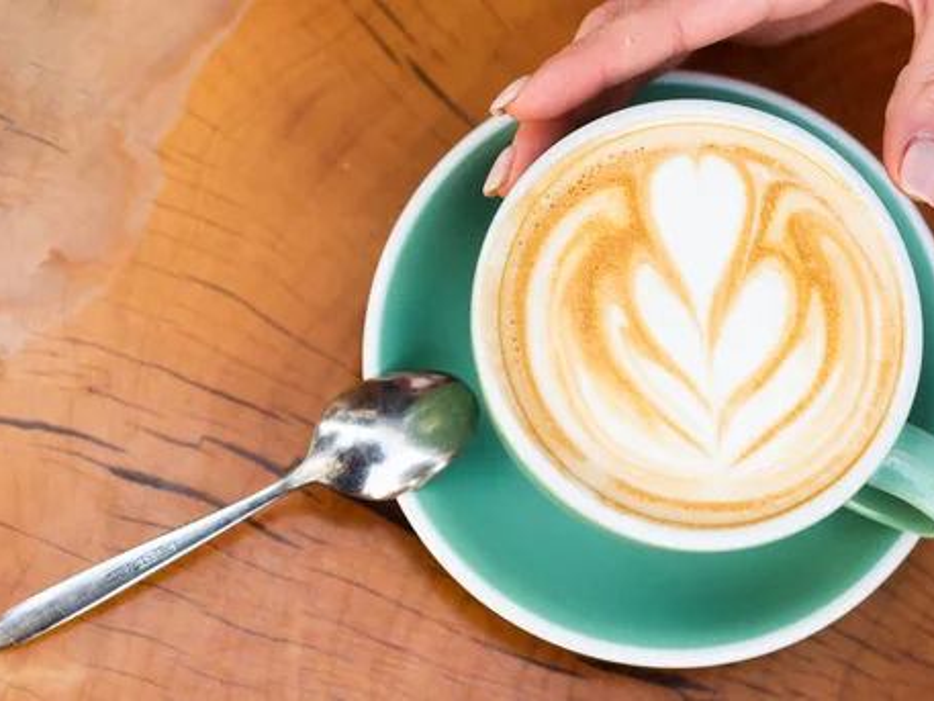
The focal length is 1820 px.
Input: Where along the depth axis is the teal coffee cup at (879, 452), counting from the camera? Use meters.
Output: 0.424 m
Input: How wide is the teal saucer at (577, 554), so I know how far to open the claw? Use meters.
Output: 0.149 m
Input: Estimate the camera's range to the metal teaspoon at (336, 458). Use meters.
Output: 0.462 m
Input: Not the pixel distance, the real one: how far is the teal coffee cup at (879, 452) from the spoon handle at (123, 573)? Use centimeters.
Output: 18.8 cm
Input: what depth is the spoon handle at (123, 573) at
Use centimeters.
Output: 45.8 cm
